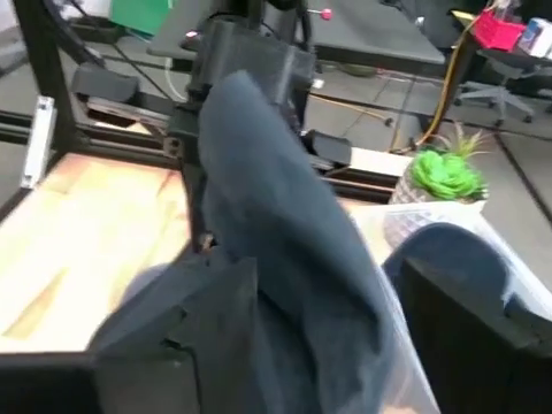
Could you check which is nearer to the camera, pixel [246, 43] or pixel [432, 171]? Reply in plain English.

Of pixel [432, 171] and pixel [246, 43], the one nearer the lens is pixel [246, 43].

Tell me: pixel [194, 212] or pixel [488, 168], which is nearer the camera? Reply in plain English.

Of pixel [194, 212] and pixel [488, 168], the shallower in depth is pixel [194, 212].

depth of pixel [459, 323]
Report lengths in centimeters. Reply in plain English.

In this image, the depth of pixel [459, 323] is roughly 7.2 cm.

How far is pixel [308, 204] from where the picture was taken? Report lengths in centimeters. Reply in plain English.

By my estimate, pixel [308, 204] is 13.1 cm from the camera.

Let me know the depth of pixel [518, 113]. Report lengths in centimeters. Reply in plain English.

Seen from the camera, pixel [518, 113] lies at a depth of 323.4 cm.

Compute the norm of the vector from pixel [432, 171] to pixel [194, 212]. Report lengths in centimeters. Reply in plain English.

distance from pixel [432, 171] to pixel [194, 212] is roughly 41.5 cm

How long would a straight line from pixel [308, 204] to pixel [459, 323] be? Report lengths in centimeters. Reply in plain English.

Pixel [459, 323] lies at a distance from pixel [308, 204] of about 6.9 cm.

